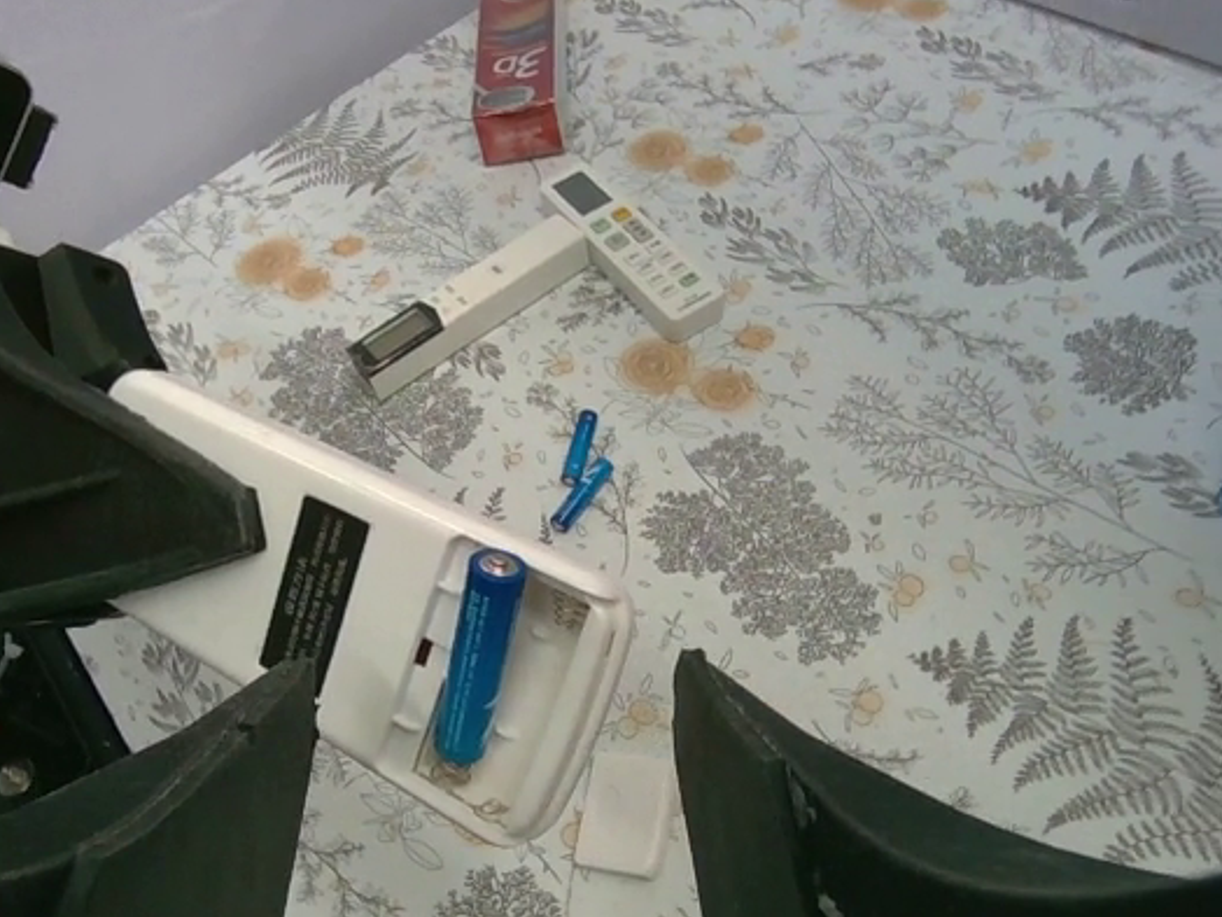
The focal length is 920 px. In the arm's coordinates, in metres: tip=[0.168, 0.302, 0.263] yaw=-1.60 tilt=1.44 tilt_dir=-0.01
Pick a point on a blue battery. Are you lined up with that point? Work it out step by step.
Blue battery: at (493, 575)
Where the gripper would land if it went straight down: (517, 726)
Offset right in the image ~ 0.002 m
Offset up in the image ~ 0.016 m
Image right, in the arm's axes = (cos(yaw), sin(yaw)) = (cos(-1.60), sin(-1.60)) = (-0.029, -1.000)
Image up, in the arm's axes = (-sin(yaw), cos(yaw)) = (1.000, -0.029)
Move = offset right * image right + offset up * image up = 0.002 * (-0.029, -1.000) + 0.016 * (1.000, -0.029) = (0.016, -0.002) m
New position = tip + move = (0.168, 0.302) + (0.016, -0.002) = (0.184, 0.300) m
Length of the move = sqrt(0.016**2 + (-0.002)**2) = 0.016 m
Lined up (within 0.02 m)? 0.016 < 0.02, so yes
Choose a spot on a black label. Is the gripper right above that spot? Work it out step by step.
Black label: at (327, 547)
Where the gripper would land if it went straight down: (517, 726)
Offset right in the image ~ -0.034 m
Offset up in the image ~ 0.033 m
Image right, in the arm's axes = (cos(yaw), sin(yaw)) = (cos(-1.60), sin(-1.60)) = (-0.029, -1.000)
Image up, in the arm's axes = (-sin(yaw), cos(yaw)) = (1.000, -0.029)
Move = offset right * image right + offset up * image up = -0.034 * (-0.029, -1.000) + 0.033 * (1.000, -0.029) = (0.034, 0.033) m
New position = tip + move = (0.168, 0.302) + (0.034, 0.033) = (0.202, 0.335) m
Length of the move = sqrt(0.034**2 + 0.033**2) = 0.047 m
Lined up (within 0.02 m)? 0.047 >= 0.02, so no
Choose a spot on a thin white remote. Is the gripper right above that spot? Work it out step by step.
Thin white remote: at (675, 295)
Where the gripper would land if it went straight down: (517, 726)
Offset right in the image ~ 0.050 m
Offset up in the image ~ 0.324 m
Image right, in the arm's axes = (cos(yaw), sin(yaw)) = (cos(-1.60), sin(-1.60)) = (-0.029, -1.000)
Image up, in the arm's axes = (-sin(yaw), cos(yaw)) = (1.000, -0.029)
Move = offset right * image right + offset up * image up = 0.050 * (-0.029, -1.000) + 0.324 * (1.000, -0.029) = (0.323, -0.059) m
New position = tip + move = (0.168, 0.302) + (0.323, -0.059) = (0.491, 0.243) m
Length of the move = sqrt(0.323**2 + (-0.059)**2) = 0.328 m
Lined up (within 0.02 m)? 0.328 >= 0.02, so no
